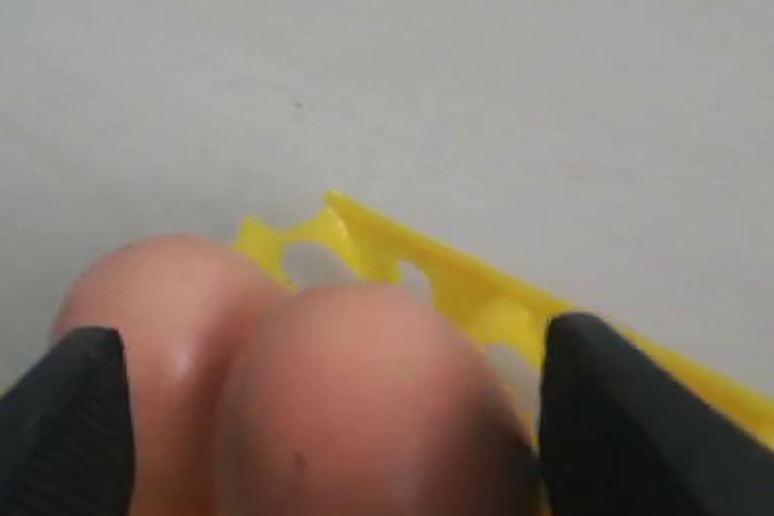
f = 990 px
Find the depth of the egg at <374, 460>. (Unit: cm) 11 cm
